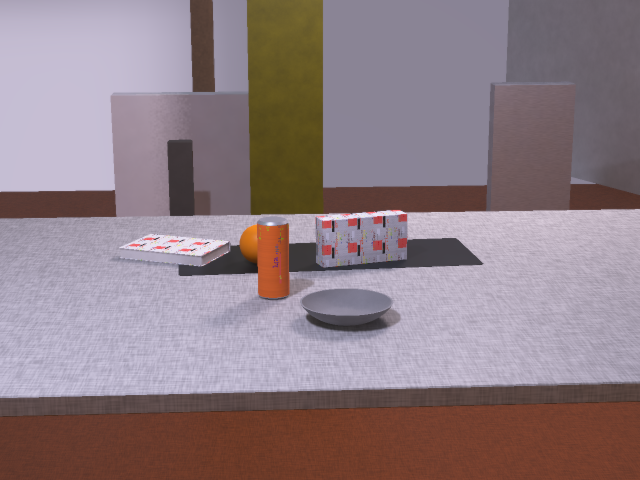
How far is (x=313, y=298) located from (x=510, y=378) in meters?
0.405

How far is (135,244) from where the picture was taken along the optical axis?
6.943ft

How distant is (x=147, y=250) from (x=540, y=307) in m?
0.755

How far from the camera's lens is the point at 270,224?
1792 mm

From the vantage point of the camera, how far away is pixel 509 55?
7375 mm

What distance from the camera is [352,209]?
5.960 meters

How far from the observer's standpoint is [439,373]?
4.882 feet

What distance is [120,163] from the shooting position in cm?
403.7

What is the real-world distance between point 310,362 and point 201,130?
2594 millimetres

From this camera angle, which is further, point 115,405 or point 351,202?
point 351,202

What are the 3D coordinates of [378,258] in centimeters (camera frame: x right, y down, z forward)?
(11.1, 3.5, 205.6)

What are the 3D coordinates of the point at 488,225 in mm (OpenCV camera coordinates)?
(367, -32, 2361)

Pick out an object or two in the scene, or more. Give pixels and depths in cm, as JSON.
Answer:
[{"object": "box", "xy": [361, 238], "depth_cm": 203.4}, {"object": "book", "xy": [175, 250], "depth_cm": 206.9}]

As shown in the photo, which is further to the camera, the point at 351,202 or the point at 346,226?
the point at 351,202

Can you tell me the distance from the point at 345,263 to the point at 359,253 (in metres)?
0.033

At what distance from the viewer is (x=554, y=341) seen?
1.616 m

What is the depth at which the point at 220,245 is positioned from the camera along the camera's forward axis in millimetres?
2106

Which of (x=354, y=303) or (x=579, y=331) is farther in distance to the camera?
(x=354, y=303)
